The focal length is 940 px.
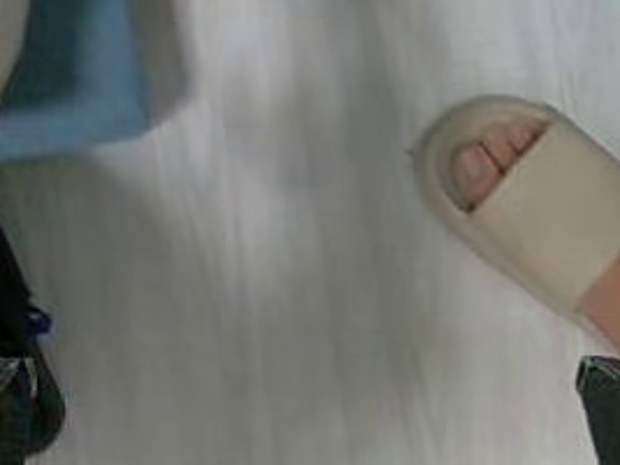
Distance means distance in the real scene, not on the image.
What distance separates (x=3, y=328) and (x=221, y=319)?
157 mm

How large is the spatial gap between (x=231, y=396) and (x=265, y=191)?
15.2 cm

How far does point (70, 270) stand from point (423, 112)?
0.926 ft

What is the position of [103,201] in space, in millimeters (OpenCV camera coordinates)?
(-147, -22, 664)

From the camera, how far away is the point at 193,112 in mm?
673

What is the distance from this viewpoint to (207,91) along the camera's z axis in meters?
0.67

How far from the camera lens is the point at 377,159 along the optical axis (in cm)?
70.8

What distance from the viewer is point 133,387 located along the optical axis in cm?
67.9

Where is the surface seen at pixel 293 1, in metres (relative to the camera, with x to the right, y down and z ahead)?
(-0.013, -0.162, 0.679)

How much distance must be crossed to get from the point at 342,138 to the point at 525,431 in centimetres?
27.2

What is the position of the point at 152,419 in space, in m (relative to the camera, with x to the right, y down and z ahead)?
(-0.117, 0.137, 0.683)

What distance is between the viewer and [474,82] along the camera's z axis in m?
0.72

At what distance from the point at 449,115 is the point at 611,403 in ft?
1.98

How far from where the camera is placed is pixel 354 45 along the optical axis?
69.3cm

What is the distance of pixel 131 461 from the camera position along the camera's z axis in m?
0.68

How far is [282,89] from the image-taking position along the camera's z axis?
2.236ft

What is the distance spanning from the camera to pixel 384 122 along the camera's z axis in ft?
2.31
